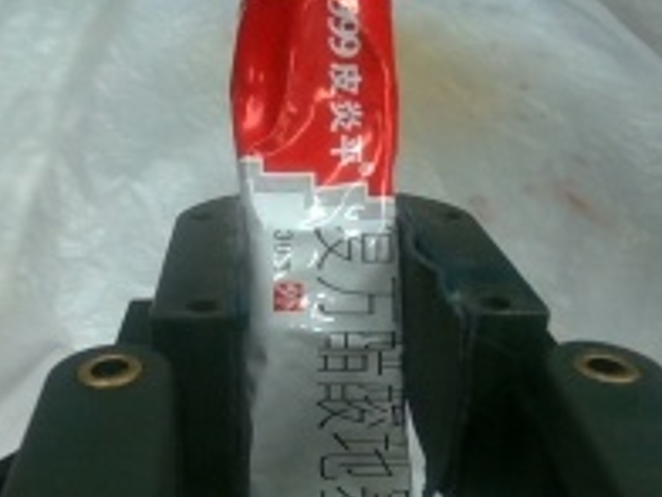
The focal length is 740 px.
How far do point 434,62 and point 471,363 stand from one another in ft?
1.072

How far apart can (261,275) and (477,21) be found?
36.3 centimetres

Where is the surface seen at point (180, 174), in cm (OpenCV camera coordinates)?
(-6.2, -3.0, 29.9)

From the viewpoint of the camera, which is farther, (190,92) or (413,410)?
(190,92)

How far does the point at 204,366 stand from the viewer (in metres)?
0.081

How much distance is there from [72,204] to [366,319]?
21.2 centimetres

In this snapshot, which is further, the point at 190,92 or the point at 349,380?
the point at 190,92

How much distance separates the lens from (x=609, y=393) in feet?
0.242

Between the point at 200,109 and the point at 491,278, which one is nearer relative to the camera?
the point at 491,278

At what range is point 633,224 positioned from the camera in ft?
1.050

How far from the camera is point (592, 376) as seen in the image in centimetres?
7.7

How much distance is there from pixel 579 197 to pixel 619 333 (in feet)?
0.244

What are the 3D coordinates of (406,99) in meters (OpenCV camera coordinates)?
(0.035, -0.070, 0.360)

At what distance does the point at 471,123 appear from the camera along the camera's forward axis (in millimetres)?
354

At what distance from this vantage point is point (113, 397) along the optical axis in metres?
0.071

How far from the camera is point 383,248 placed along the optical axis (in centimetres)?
9.2

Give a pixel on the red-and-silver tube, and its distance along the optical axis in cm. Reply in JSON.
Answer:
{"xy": [309, 241], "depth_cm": 9.1}

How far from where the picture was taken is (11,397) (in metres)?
0.221
